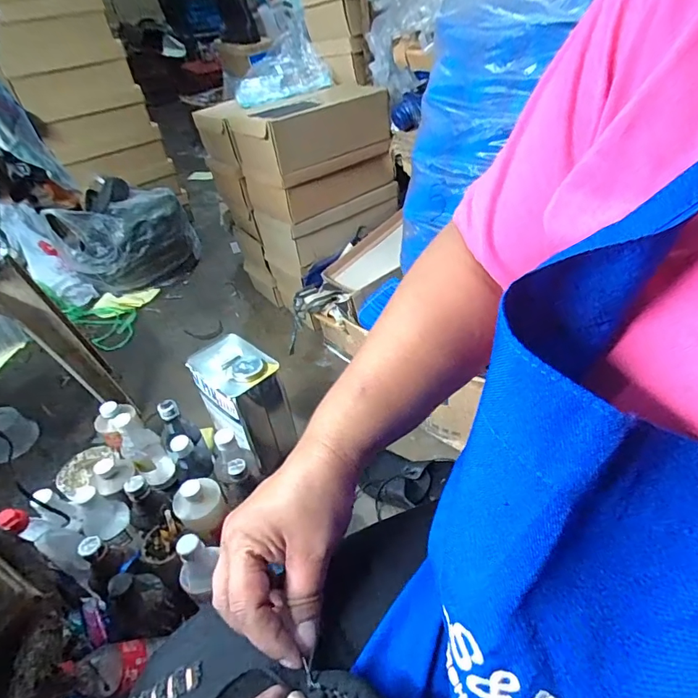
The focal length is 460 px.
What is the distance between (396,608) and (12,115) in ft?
2.675

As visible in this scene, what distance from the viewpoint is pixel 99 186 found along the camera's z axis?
5.023 feet

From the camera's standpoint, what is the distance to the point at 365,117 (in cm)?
102.0

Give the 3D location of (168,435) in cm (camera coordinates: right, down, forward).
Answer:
(-31.9, 15.4, 80.9)

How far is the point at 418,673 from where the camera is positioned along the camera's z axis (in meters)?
0.246

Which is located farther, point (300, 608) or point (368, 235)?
point (368, 235)

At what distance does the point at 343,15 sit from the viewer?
1.057 m

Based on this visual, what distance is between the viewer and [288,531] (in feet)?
0.855

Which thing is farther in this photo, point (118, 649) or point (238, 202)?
point (238, 202)

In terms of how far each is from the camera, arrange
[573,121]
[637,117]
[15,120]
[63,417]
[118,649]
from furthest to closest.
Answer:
[63,417] → [15,120] → [118,649] → [573,121] → [637,117]

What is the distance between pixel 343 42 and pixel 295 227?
467 mm

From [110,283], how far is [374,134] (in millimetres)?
907

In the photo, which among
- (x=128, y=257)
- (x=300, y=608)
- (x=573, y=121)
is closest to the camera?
(x=573, y=121)

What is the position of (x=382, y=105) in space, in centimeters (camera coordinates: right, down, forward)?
(7.4, -53.6, 103.2)

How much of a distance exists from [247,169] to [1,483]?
0.847 metres

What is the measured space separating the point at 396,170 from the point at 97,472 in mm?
900

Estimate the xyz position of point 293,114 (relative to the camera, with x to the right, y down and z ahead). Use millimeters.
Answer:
(-110, -464, 933)

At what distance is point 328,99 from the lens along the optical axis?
3.457 feet

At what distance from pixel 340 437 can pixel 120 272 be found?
1341 mm

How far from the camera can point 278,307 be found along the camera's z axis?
4.286 ft

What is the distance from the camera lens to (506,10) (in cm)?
57.1

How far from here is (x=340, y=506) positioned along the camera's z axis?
0.274m
